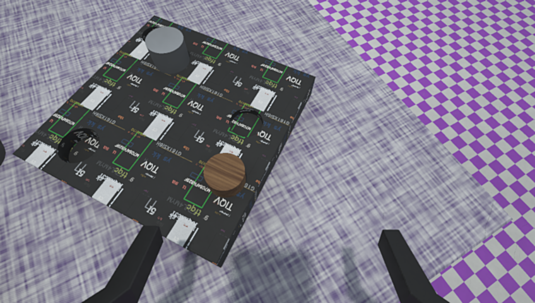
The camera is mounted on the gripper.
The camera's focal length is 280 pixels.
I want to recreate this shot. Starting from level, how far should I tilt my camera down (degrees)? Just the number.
63
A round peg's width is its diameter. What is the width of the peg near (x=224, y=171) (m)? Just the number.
0.03
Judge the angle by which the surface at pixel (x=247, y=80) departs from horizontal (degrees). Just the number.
0
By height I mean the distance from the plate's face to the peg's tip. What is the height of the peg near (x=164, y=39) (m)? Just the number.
0.02
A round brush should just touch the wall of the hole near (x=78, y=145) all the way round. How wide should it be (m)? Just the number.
0.03
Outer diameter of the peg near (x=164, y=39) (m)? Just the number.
0.03
